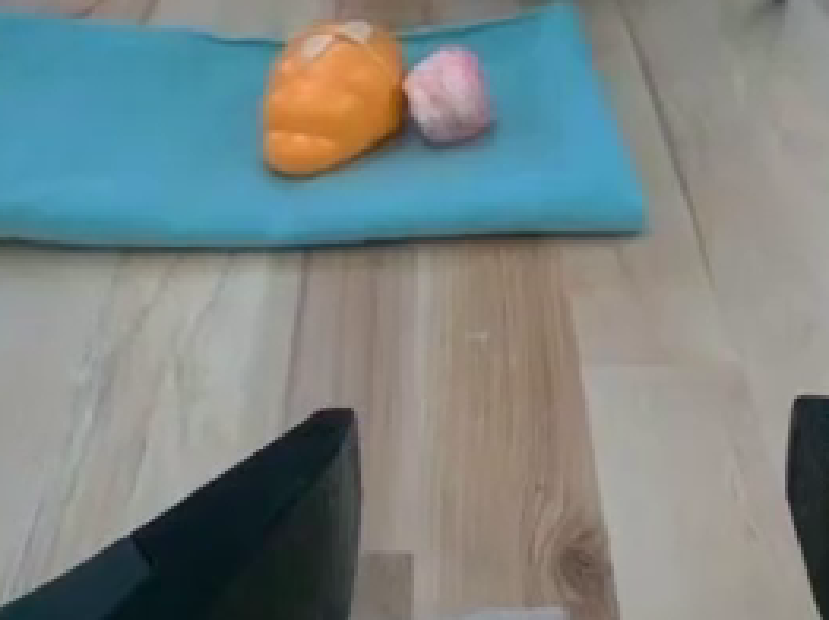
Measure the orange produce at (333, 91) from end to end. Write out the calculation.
Actual size ≈ 4.8 cm
Endpoints: (333, 23), (333, 166)
Size in pixels = 166 − 23 = 143 px
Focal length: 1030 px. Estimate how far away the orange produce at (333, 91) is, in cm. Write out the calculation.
Distance = focal length × actual size / size in pixels = 1030 × 4.8 / 143 = 34.6 cm
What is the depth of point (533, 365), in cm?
27.9
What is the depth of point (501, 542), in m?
0.23
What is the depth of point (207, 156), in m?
0.33
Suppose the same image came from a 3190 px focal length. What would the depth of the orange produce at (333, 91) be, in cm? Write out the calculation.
Distance = focal length × actual size / size in pixels = 3190 × 4.8 / 143 = 107.1 cm
